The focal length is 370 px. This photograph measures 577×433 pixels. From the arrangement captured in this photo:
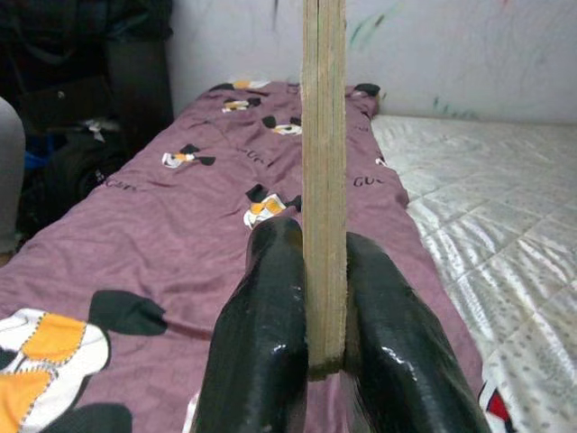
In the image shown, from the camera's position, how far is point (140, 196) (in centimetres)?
70.0

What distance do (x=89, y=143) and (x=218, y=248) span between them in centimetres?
72.6

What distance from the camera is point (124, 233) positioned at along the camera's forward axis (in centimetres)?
58.5

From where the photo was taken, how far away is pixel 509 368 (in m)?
0.394

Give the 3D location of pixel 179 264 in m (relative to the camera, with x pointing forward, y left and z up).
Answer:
(0.510, 0.152, -0.071)

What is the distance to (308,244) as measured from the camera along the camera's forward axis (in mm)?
72

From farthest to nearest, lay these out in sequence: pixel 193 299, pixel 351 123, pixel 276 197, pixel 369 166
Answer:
pixel 351 123 → pixel 369 166 → pixel 276 197 → pixel 193 299

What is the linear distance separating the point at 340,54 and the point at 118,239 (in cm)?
56.8

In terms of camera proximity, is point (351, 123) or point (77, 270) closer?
point (77, 270)

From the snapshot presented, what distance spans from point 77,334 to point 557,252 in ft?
2.258

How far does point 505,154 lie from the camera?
987mm

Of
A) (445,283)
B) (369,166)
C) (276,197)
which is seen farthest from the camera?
(369,166)

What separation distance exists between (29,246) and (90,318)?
0.233 m

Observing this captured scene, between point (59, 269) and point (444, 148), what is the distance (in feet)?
3.067

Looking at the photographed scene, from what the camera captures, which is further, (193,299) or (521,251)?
(521,251)

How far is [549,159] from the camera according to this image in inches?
37.95

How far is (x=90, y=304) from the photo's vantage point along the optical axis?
0.437 metres

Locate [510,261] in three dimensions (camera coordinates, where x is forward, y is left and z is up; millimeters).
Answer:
(566, -340, -73)

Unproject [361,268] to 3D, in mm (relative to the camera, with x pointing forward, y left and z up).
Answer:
(72, -14, -11)

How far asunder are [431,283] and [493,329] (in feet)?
0.290

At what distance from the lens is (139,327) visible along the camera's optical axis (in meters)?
0.406

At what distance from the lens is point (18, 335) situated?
1.305ft
